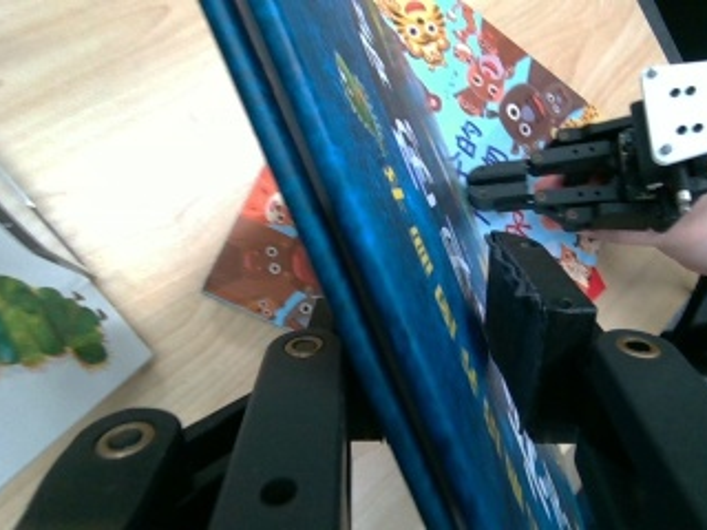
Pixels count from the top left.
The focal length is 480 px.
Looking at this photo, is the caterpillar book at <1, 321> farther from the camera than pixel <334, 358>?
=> Yes
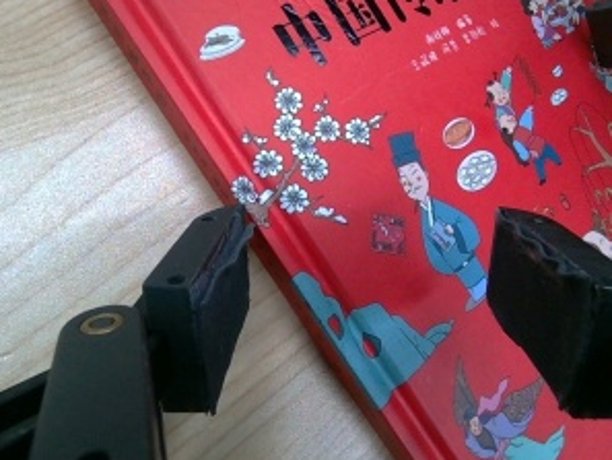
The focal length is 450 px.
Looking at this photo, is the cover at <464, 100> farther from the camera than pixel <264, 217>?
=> Yes
